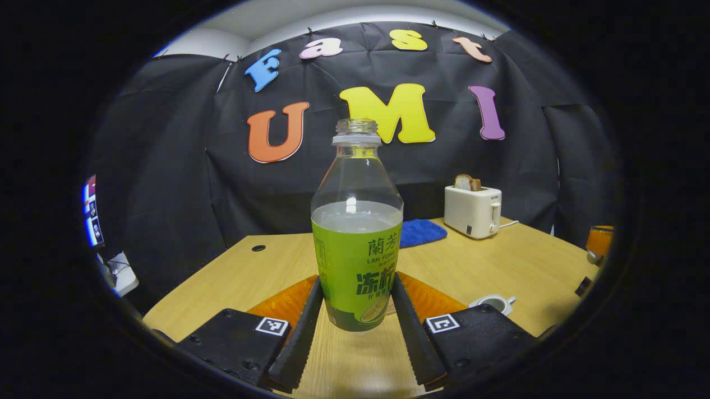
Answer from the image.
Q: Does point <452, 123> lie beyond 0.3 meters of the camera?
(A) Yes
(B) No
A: A
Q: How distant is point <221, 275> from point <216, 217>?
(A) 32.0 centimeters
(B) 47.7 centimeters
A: B
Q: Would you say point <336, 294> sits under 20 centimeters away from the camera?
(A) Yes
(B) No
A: A
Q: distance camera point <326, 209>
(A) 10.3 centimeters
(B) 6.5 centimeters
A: A
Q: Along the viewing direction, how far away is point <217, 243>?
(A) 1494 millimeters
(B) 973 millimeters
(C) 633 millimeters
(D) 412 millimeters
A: C
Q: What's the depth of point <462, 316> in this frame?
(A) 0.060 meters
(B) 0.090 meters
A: A
